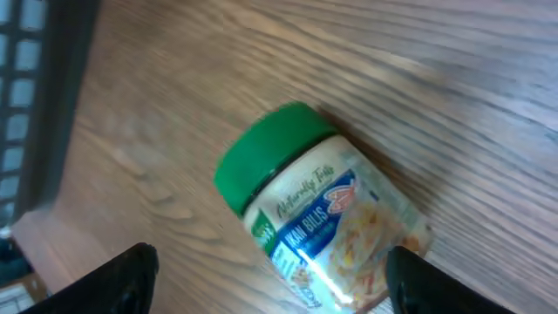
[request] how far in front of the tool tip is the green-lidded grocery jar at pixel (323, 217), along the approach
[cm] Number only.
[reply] 2.1
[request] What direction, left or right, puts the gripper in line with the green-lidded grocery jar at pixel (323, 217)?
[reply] right
